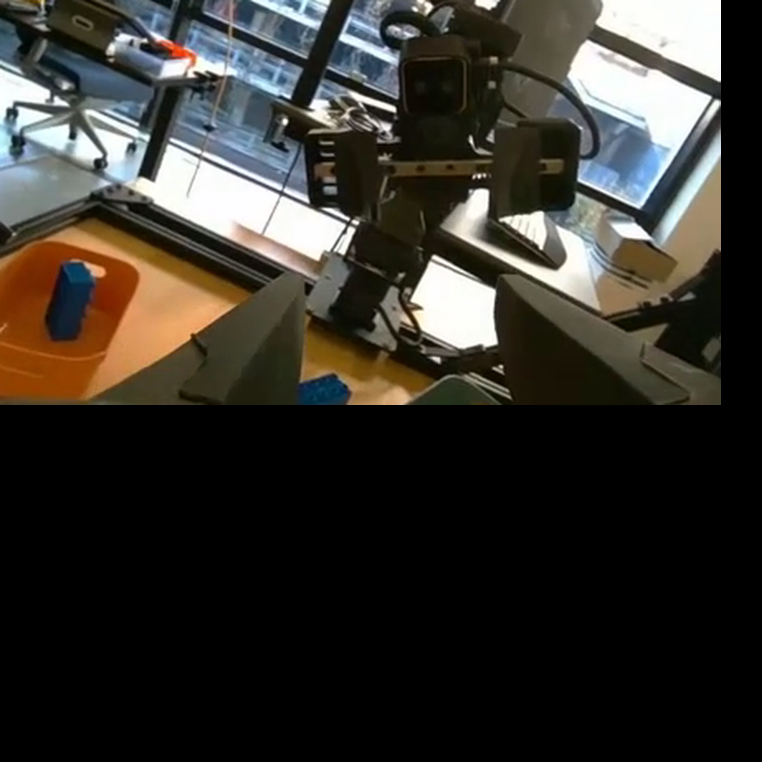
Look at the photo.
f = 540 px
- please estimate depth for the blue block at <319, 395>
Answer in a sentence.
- From where the picture was taken, the blue block at <319, 395> is about 1.8 ft away.
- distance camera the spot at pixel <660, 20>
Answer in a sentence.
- In this image, the depth of the spot at pixel <660, 20> is roughly 10.4 ft.
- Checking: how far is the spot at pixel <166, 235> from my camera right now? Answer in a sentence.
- In this image, the depth of the spot at pixel <166, 235> is roughly 2.3 ft.
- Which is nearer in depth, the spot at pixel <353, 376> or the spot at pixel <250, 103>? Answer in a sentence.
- Comparing how far the spot at pixel <353, 376> and the spot at pixel <250, 103> are from the camera, the nearer is the spot at pixel <353, 376>.
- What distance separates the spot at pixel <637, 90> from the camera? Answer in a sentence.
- From the viewpoint of this photo, the spot at pixel <637, 90> is 10.9 ft away.
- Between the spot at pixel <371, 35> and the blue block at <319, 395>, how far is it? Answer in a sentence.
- Going straight from the blue block at <319, 395> to the spot at pixel <371, 35> covers 9.8 ft.
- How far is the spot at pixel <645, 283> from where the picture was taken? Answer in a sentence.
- From the viewpoint of this photo, the spot at pixel <645, 283> is 10.3 ft away.
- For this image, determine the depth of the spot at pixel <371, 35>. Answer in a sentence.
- The spot at pixel <371, 35> lies at roughly 10.7 ft from the camera.
